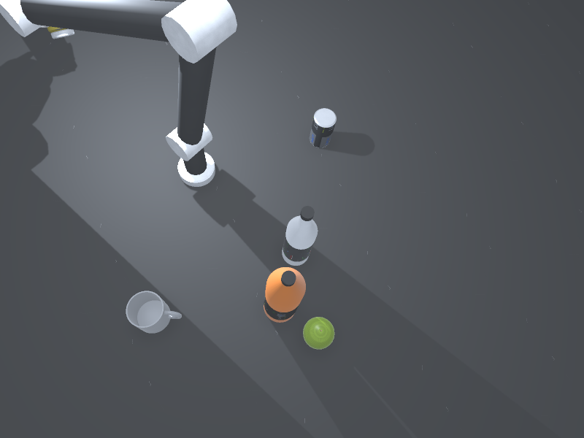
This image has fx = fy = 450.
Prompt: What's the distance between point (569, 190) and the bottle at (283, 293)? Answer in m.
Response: 1.04

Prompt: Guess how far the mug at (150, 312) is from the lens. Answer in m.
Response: 1.17

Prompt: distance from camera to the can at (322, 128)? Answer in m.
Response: 1.29

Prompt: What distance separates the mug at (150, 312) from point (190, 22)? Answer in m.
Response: 0.76

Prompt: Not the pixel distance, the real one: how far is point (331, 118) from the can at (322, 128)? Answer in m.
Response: 0.04

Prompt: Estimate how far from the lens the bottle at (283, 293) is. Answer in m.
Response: 0.95

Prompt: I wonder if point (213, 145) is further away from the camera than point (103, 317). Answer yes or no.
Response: Yes

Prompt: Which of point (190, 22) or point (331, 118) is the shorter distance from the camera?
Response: point (190, 22)

